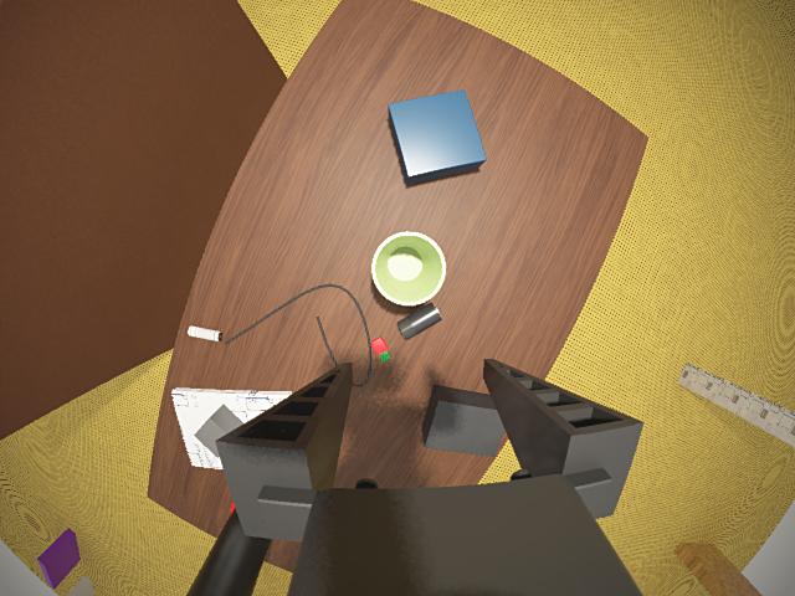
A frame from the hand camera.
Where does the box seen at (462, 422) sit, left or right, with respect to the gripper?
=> Right, no doubt.
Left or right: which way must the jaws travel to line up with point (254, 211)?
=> Looks like left.
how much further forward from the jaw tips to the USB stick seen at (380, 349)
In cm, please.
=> 27.5 cm or so.
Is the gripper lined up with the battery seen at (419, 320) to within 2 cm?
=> no
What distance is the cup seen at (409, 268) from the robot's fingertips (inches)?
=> About 11.2 in straight-line.
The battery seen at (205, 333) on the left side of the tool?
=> yes
